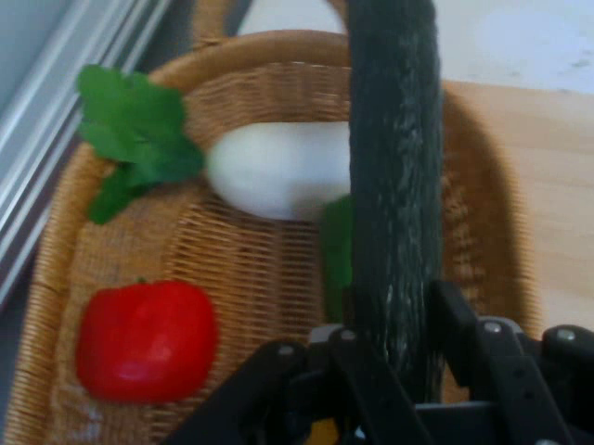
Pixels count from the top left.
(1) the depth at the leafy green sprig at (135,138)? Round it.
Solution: Roughly 33 centimetres.
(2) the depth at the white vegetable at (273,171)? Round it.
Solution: Roughly 32 centimetres.
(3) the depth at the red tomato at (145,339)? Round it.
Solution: Roughly 28 centimetres.
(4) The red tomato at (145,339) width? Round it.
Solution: Somewhere near 7 centimetres.
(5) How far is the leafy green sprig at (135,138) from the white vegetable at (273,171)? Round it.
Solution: Roughly 9 centimetres.
